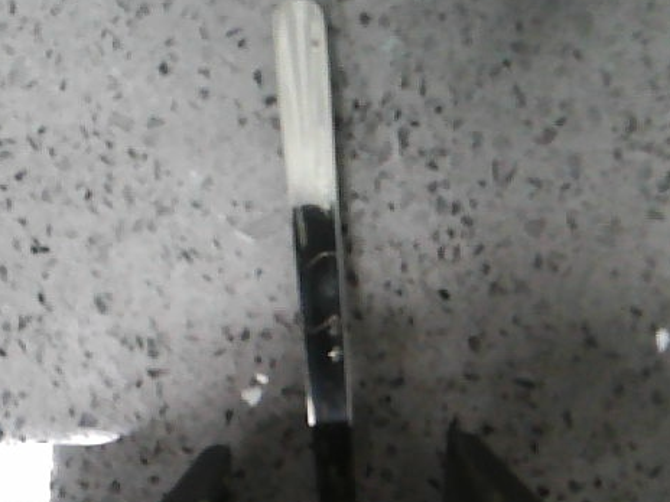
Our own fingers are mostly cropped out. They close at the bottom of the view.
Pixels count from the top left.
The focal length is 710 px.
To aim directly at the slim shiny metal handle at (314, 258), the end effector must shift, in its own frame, up.
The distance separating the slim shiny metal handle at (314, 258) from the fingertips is 3.9 cm.
